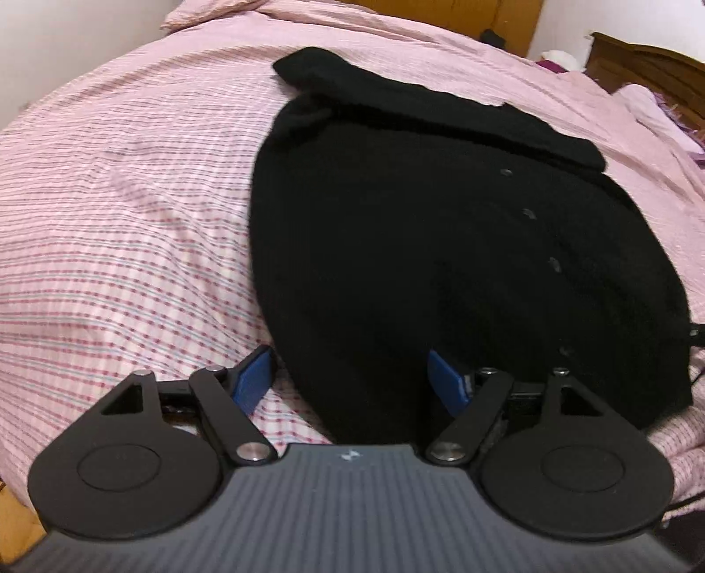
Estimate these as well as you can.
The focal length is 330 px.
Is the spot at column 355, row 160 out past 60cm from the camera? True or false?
false
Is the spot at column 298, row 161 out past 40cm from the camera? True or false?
false
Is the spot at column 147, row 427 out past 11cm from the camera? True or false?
false
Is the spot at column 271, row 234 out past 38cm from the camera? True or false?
false
